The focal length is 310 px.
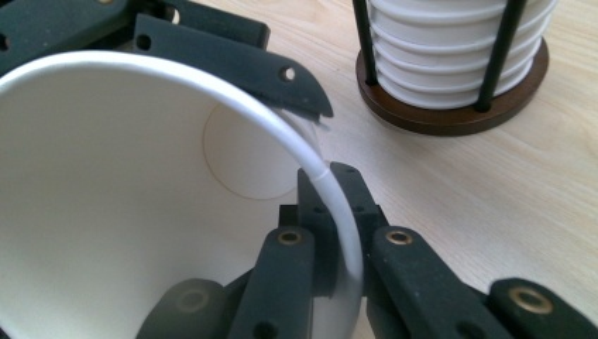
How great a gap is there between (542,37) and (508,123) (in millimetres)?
56

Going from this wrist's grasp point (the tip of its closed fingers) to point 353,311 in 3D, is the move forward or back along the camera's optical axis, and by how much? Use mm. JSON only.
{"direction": "back", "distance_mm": 36}

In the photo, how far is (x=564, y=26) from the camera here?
189mm

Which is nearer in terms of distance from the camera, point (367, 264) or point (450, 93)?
point (367, 264)

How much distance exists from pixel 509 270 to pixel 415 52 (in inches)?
4.20

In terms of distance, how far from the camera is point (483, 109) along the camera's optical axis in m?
0.160

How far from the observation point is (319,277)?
77 millimetres

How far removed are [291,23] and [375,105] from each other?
13.3 centimetres

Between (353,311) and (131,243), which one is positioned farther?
(131,243)

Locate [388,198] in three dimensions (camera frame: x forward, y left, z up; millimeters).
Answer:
(164, -48, -16)

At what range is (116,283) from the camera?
110mm

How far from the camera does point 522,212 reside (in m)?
0.143

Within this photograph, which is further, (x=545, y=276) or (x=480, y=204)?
(x=480, y=204)

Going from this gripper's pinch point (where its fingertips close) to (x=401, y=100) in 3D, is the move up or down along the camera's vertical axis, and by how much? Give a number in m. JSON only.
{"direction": "up", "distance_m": 0.046}

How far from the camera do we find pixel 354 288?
0.074 m

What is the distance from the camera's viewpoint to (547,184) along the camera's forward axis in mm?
146

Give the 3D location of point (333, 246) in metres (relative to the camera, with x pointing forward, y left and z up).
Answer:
(0.076, -0.009, -0.019)

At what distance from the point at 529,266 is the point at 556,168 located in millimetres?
52

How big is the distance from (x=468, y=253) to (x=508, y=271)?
1.6 cm

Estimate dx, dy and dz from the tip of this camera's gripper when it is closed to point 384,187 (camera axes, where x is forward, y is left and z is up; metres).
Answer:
(0.056, -0.038, -0.003)

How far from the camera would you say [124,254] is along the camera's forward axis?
4.45 inches

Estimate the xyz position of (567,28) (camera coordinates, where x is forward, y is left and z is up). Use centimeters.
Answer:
(18.8, -16.6, 8.6)

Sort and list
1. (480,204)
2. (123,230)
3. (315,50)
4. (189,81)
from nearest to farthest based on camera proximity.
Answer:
1. (189,81)
2. (123,230)
3. (480,204)
4. (315,50)

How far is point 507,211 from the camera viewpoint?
0.476 feet

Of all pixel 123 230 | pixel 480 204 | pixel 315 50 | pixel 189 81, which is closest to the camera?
pixel 189 81

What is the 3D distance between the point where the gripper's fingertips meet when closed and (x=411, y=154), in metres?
0.084

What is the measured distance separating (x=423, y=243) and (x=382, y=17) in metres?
0.119
